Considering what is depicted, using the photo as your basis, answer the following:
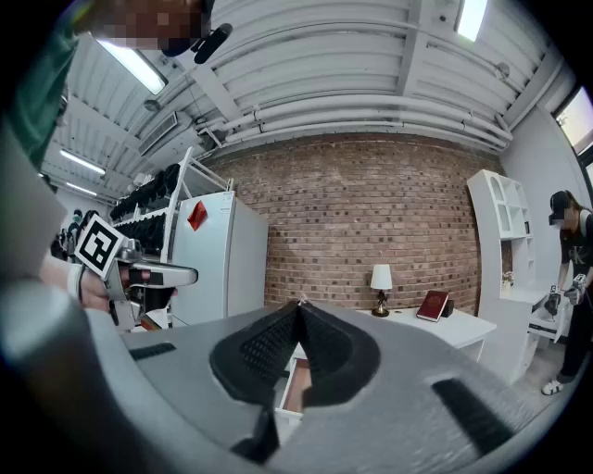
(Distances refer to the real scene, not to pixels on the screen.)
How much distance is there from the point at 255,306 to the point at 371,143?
75.88 inches

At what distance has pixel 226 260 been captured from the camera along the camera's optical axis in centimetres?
69.4

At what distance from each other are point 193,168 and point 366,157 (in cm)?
165.6

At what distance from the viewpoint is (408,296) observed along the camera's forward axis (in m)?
0.93

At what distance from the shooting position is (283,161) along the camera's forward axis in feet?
4.79

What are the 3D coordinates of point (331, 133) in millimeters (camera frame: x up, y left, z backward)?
(1143, -371, -1397)

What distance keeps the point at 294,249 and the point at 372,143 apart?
1396mm

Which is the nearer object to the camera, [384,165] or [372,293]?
[372,293]

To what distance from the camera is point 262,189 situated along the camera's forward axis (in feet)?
4.74

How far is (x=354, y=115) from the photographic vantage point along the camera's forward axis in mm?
1083

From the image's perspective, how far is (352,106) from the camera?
1183 mm

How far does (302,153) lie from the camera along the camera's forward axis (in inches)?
56.06

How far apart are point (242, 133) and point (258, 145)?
0.28 meters

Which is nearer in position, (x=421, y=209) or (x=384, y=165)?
(x=421, y=209)

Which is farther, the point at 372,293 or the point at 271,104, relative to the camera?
the point at 271,104

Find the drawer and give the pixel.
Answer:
(295,384)

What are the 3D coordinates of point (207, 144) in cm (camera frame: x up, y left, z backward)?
(124.0, 129.5, -157.0)

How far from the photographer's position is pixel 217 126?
4.218 feet
